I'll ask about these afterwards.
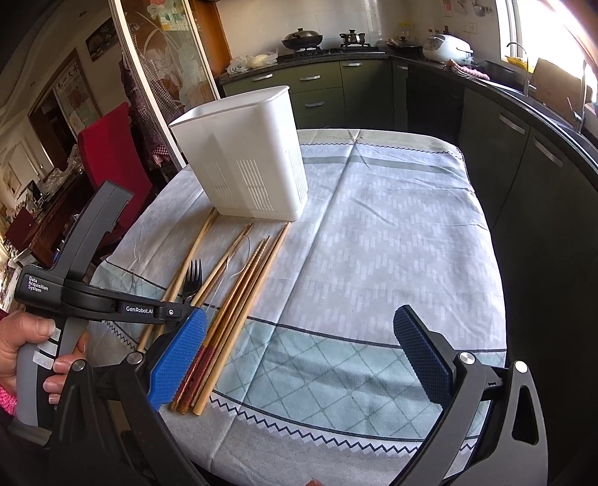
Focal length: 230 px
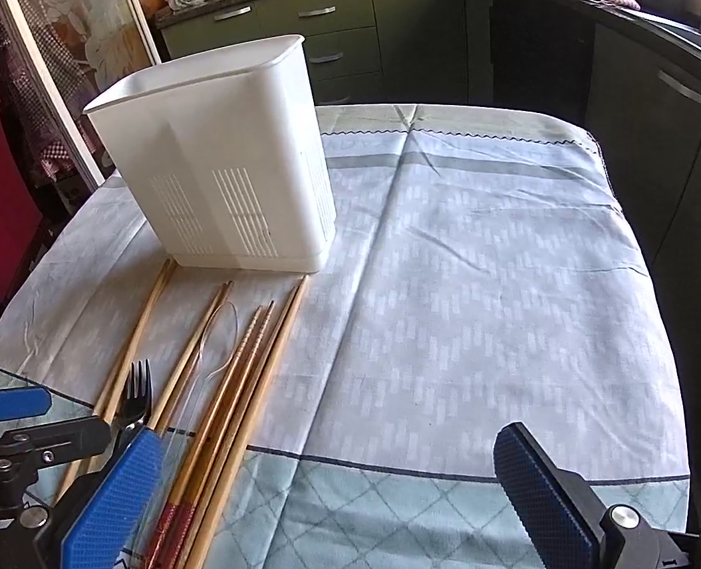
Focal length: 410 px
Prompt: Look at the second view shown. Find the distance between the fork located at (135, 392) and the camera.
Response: 9.7 in.

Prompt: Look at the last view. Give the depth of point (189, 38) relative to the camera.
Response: 54.2 in.

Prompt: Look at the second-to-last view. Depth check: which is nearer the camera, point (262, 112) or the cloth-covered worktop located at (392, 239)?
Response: Point (262, 112).

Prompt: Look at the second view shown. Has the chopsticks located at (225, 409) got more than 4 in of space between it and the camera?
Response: Yes.

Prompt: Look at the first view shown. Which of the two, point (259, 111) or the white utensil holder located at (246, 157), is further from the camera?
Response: The white utensil holder located at (246, 157).

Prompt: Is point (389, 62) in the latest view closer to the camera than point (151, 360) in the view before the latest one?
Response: No.

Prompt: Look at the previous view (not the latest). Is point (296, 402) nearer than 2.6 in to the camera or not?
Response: No.

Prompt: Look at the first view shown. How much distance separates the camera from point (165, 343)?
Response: 3.1 in.

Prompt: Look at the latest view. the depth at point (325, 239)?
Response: 11.3 in.

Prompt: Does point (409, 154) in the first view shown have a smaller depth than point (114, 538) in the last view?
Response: No.

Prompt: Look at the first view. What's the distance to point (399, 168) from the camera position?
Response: 12.7 in.

